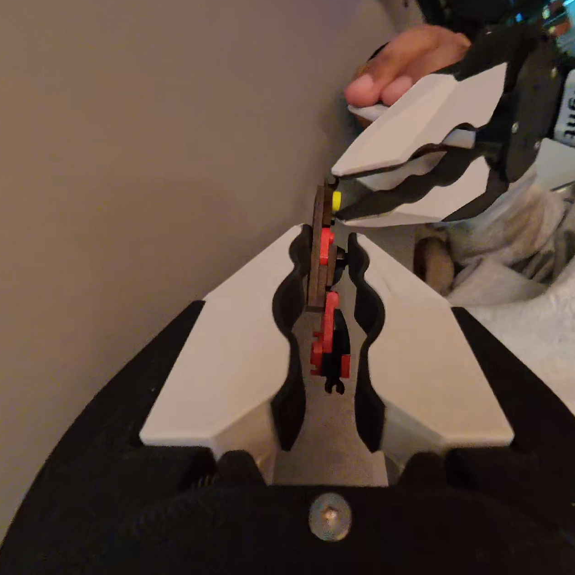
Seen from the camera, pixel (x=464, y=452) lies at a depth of 6.0 cm.
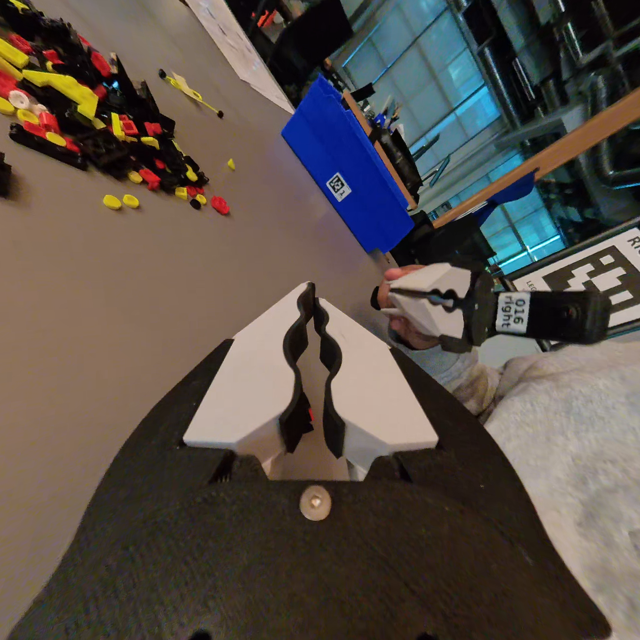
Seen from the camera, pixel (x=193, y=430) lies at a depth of 6.7 cm.
